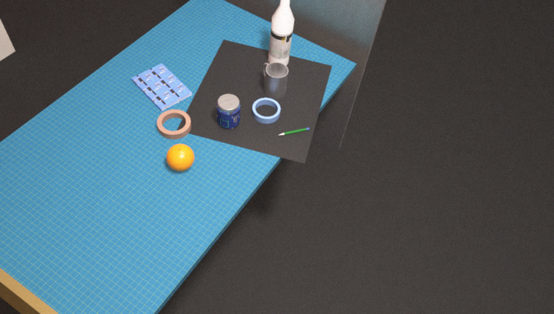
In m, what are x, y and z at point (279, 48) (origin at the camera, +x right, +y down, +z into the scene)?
(0.008, -0.378, 1.640)

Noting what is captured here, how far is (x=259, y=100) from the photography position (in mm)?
1573

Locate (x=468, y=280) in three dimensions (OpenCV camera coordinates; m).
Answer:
(0.804, 0.519, 1.964)

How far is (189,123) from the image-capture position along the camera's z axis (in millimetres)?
1488

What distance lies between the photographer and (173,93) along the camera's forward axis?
5.179 ft

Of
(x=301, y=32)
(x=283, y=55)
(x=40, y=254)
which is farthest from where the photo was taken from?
(x=301, y=32)

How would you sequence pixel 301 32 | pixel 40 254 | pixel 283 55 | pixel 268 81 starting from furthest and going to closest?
pixel 301 32
pixel 283 55
pixel 268 81
pixel 40 254

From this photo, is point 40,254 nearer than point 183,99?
Yes

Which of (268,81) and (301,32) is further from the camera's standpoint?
(301,32)

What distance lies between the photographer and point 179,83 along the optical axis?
1608 mm

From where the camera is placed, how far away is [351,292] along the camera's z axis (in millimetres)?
1892

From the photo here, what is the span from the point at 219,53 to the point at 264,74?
8.40 inches

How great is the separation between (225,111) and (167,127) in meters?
0.206

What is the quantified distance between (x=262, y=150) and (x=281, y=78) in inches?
9.97

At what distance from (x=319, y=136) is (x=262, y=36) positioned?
2.207 ft

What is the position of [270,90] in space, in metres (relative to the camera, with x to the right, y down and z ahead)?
(-0.023, -0.225, 1.590)

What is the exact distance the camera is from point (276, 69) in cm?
160.2

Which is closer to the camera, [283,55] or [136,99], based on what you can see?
[136,99]

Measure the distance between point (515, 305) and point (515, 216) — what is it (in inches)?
17.28

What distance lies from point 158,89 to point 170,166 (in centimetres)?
33.6

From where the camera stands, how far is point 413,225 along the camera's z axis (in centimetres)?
210.0

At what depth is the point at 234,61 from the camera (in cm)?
171.0

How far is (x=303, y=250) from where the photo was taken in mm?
1982
